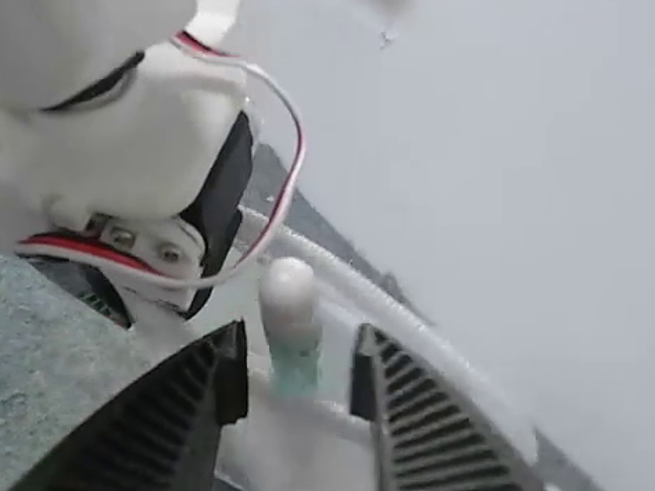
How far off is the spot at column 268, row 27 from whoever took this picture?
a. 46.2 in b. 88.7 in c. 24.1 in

c

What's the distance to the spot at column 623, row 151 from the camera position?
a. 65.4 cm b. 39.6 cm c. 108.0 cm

b

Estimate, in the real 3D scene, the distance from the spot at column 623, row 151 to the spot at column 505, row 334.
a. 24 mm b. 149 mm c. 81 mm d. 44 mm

b

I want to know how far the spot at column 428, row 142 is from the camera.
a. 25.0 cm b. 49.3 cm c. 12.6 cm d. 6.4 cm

b

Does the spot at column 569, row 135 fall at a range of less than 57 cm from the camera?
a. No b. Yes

b

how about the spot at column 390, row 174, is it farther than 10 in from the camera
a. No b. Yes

b

